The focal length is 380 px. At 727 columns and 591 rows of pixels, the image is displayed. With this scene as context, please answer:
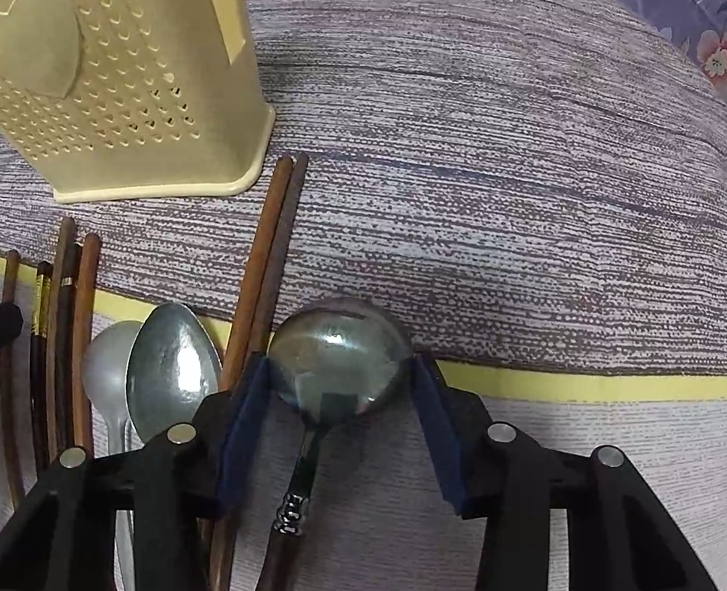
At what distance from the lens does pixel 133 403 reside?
0.369 feet

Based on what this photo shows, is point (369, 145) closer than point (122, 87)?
No

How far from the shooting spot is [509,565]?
4.7cm

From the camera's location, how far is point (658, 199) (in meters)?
0.16

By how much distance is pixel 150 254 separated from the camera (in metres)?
0.15

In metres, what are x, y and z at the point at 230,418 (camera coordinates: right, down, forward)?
(-0.032, 0.030, 0.086)

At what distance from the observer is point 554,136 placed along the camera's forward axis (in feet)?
0.57

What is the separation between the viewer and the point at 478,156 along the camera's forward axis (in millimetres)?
167

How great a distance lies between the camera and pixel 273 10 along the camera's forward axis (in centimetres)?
23.4

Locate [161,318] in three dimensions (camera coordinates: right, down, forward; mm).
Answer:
(-72, 9, 123)

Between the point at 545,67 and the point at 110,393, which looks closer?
the point at 110,393

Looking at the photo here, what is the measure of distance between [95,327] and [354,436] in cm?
11.6

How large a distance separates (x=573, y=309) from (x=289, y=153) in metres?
0.14

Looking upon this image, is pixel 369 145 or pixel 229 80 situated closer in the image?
pixel 229 80

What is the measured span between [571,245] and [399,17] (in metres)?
0.20

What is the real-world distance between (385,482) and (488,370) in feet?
0.17

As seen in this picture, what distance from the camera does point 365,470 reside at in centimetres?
11.6

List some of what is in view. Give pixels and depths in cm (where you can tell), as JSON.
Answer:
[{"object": "floral purple cover", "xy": [714, 5]}, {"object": "table", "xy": [527, 142], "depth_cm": 17.1}, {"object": "round steel spoon", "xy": [340, 354], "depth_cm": 11.4}, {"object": "grey spoon", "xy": [109, 360], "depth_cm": 12.5}]
